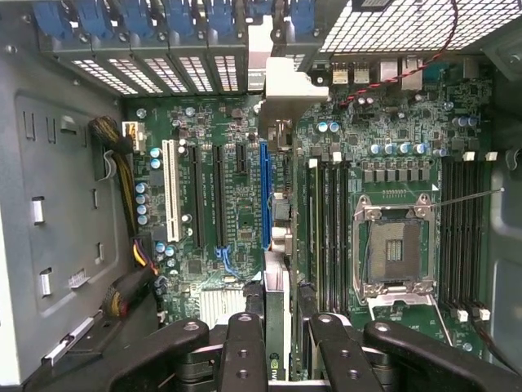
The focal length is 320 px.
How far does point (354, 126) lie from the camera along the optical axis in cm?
28.3

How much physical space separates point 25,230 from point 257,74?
0.167 m

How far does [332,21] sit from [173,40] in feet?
0.301

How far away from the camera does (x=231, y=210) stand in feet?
0.937

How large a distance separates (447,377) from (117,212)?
24.7cm

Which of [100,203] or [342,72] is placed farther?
[342,72]

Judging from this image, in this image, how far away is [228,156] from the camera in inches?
11.08

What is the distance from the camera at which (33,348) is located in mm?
155

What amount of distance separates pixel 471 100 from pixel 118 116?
310mm

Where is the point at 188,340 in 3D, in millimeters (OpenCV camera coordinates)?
(-21, 41, 93)

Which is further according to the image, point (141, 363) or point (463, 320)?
point (463, 320)

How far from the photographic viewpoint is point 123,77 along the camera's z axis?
8.43 inches

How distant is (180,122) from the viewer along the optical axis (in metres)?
0.277

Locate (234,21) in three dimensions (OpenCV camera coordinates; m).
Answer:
(-0.013, -0.093, 0.166)

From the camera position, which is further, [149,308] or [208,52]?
[149,308]

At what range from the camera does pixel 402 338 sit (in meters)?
0.095

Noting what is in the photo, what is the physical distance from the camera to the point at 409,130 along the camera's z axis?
286 mm
